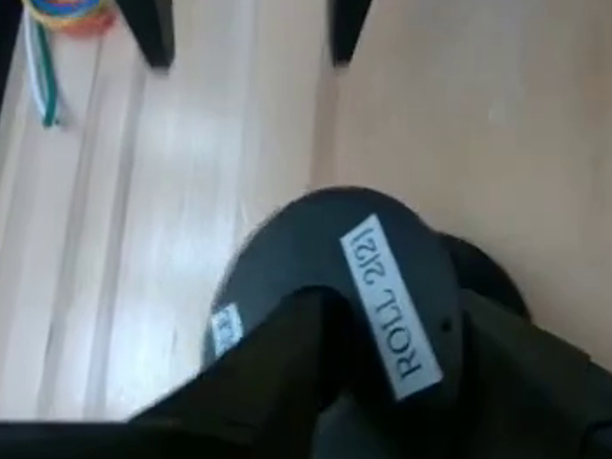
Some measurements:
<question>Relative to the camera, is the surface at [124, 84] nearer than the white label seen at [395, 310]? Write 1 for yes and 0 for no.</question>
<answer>0</answer>
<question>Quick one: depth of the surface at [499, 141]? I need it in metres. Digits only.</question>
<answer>0.133</answer>
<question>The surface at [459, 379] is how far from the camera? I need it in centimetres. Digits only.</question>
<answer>8.8</answer>
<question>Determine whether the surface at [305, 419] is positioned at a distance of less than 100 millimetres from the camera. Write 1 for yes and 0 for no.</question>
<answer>1</answer>
